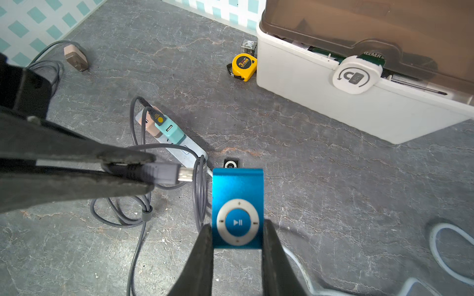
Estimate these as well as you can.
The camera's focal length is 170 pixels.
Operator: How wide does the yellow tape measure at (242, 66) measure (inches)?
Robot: Approximately 2.3 inches.
